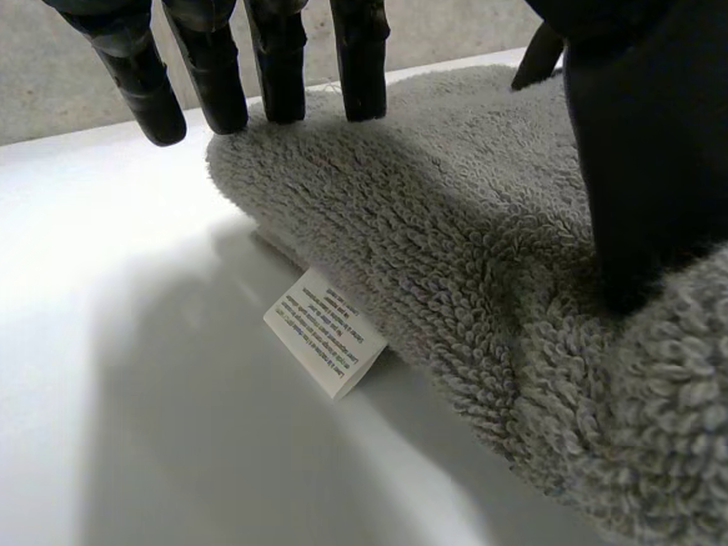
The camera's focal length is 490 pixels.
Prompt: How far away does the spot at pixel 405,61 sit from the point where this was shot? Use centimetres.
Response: 75.9 cm

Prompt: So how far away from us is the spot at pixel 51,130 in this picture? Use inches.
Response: 22.4 in

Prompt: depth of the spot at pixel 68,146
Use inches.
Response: 20.4 in

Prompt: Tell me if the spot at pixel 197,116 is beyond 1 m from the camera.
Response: No

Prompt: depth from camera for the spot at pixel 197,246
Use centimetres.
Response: 31.9 cm

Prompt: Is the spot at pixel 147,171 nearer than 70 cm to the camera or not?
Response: Yes

